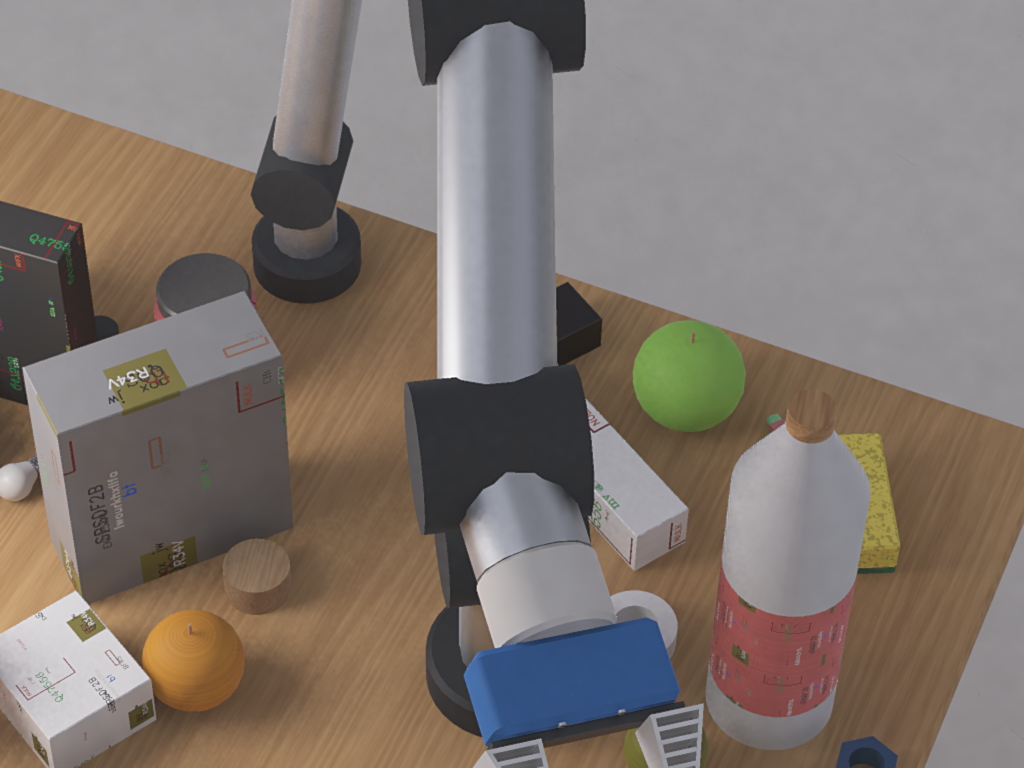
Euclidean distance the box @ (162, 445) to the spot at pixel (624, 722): 1.8 feet
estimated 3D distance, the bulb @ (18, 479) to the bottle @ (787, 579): 1.9 feet
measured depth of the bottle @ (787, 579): 6.2 feet
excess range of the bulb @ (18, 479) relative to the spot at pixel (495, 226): 1.6 feet
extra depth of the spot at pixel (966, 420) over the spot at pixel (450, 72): 1.7 feet
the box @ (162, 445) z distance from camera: 6.6 feet
